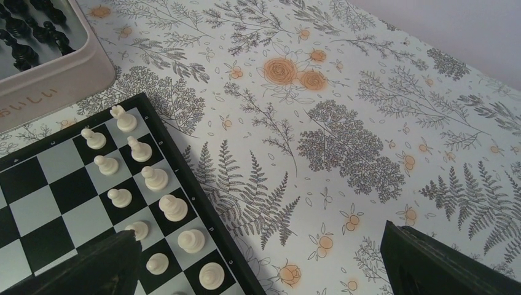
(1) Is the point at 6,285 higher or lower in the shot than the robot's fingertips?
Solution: In the shot, the point at 6,285 appears lower than the robot's fingertips.
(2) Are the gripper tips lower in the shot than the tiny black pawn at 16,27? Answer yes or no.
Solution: Yes.
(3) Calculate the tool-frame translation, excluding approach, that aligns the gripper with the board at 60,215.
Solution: In the gripper frame, pointing the fingers straight at the board at 60,215 calls for a shift of 6.9 in left and 2.9 in down.
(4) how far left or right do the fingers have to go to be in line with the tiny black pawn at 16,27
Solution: Roughly 11.0 in left for the tiny black pawn at 16,27.
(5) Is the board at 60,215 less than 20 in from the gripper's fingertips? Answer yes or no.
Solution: Yes
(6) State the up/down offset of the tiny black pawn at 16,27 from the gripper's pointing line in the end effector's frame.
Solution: I'd say 2.7 in up.
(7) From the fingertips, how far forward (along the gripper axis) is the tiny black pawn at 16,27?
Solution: Roughly 9.4 in.
